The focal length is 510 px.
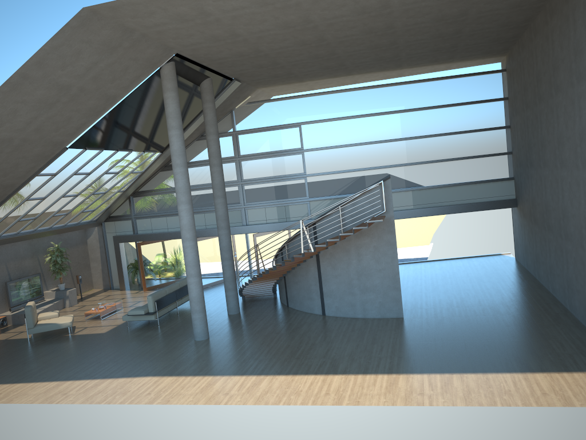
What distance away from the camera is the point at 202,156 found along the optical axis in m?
19.1

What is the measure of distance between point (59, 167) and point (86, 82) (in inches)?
152

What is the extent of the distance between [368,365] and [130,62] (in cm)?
828

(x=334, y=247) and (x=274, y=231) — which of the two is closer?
(x=334, y=247)

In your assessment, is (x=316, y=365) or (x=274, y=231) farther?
(x=274, y=231)

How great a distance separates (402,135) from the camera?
58.6 ft

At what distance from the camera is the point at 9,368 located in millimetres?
12326

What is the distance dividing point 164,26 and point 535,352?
9.69 m

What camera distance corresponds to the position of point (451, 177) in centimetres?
1787

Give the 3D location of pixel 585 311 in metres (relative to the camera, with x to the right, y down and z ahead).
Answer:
(6.20, 1.95, 10.78)

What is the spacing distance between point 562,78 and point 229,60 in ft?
26.4

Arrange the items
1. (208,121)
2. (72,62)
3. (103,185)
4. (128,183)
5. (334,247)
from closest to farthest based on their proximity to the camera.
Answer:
(72,62)
(334,247)
(208,121)
(103,185)
(128,183)

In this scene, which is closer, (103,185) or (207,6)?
(207,6)

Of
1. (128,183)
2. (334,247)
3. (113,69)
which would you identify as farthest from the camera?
(128,183)

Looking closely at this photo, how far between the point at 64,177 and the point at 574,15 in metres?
13.4

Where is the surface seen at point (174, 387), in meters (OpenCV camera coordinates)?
(-2.32, 3.28, 9.98)

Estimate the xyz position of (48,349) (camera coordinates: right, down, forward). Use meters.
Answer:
(-6.52, 3.46, 13.53)

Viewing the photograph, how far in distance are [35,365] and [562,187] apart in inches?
518

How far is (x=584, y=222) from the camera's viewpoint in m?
10.3

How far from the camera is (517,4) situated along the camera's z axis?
37.5 ft

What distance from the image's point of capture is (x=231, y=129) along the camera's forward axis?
18.7 m

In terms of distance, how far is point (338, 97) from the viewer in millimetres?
17934

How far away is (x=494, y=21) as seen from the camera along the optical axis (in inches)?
496
